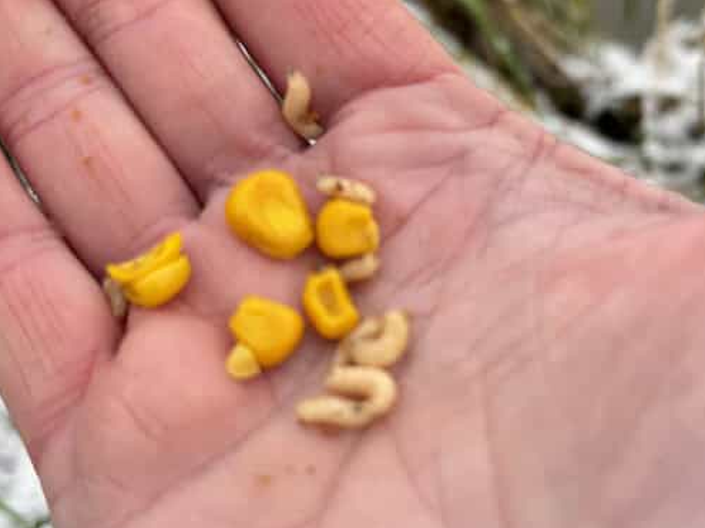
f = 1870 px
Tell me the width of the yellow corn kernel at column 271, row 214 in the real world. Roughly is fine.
about 11mm
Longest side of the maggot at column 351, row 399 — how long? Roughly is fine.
about 13mm
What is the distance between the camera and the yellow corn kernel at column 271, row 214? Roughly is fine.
about 264mm
